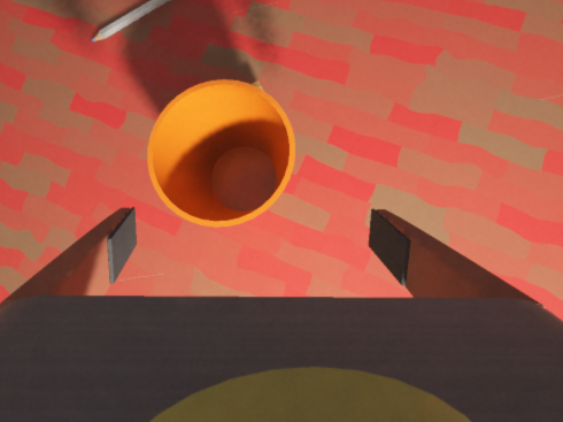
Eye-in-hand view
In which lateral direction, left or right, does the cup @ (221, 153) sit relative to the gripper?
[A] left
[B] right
[A]

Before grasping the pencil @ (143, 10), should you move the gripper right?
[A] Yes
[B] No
[B]

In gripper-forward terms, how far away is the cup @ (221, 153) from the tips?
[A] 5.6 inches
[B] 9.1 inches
[A]

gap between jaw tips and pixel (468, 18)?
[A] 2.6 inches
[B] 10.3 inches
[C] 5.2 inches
[B]

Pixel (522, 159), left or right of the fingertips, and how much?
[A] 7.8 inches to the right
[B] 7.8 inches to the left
[A]

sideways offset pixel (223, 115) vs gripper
0.6 inches to the left

